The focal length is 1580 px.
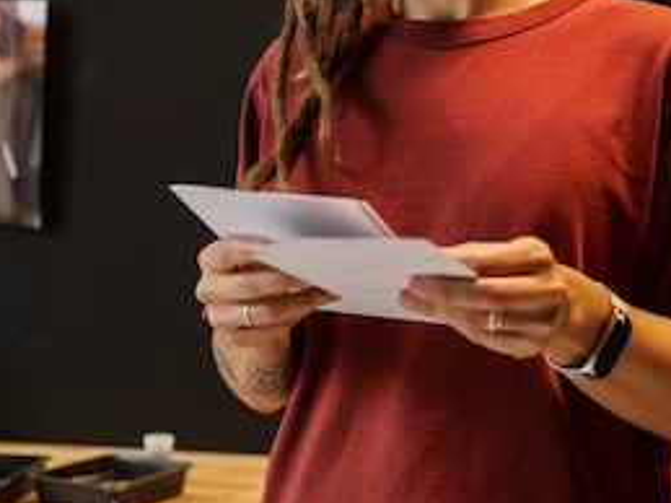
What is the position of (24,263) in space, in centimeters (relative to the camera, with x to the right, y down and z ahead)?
(-49, 2, 248)

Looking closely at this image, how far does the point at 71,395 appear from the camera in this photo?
2.49 metres

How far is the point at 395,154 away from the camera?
52.7 inches

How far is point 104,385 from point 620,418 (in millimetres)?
1284

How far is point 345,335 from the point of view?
1364 millimetres

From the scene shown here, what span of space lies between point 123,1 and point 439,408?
129 cm

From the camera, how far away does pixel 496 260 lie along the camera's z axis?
1126 millimetres

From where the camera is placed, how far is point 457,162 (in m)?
1.31

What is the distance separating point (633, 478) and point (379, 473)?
0.69 ft

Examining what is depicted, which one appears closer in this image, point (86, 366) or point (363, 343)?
point (363, 343)

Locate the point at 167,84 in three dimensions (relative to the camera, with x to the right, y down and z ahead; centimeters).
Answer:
(-26, -26, 241)

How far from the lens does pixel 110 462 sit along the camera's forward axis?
2281mm

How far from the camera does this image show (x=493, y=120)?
131 cm

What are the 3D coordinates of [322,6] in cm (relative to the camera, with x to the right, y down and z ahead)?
(-1, -22, 144)

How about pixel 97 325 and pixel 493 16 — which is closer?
pixel 493 16

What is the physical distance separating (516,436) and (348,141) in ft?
0.94

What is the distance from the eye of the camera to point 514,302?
1.13m

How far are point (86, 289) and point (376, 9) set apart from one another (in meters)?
1.16

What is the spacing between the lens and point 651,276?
1.34 m

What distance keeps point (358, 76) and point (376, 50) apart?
0.10 ft
